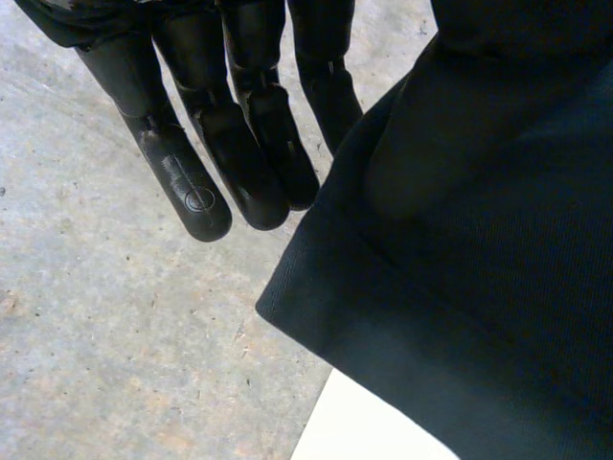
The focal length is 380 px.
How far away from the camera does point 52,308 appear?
18.18 inches

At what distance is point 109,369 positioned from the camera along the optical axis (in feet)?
1.54

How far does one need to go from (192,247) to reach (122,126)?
0.19 meters

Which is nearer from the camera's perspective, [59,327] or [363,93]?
[59,327]

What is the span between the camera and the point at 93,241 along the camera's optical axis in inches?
18.92

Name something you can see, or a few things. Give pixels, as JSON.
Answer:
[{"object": "shorts", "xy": [479, 240]}]

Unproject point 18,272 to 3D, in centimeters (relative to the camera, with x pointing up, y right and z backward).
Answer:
(-4.9, -35.5, -45.8)

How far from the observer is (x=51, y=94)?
0.49 metres

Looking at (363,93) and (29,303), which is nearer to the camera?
(29,303)

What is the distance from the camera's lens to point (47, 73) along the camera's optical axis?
0.49 m

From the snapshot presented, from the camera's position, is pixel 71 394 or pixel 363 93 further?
pixel 363 93

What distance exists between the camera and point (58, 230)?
1.551 feet

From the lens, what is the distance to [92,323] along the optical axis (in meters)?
0.47

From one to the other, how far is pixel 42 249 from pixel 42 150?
0.417 feet

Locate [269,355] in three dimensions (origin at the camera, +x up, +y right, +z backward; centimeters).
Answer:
(-16.7, -5.2, -51.4)

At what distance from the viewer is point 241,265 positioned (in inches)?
20.43

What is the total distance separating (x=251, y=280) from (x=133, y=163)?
0.732 feet

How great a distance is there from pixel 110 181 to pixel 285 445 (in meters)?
0.42
